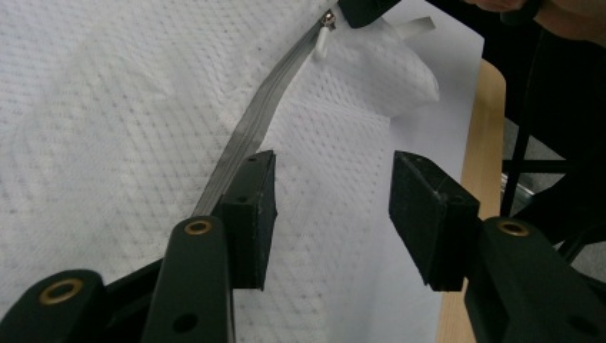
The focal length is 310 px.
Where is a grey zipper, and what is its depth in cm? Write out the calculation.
Position in the image: (245, 142)
Edge pixels: (248, 108), (270, 120)
Size in the image = √((270 - 248)² + (120 - 108)²) = 25 px
Actual size ≈ 1.5 cm
Depth = focal length · actual size / size in the image = 310 · 1.5 / 25 = 18.6 cm
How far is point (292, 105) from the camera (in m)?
0.190
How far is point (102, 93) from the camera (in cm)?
16.4
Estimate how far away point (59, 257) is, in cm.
12.7
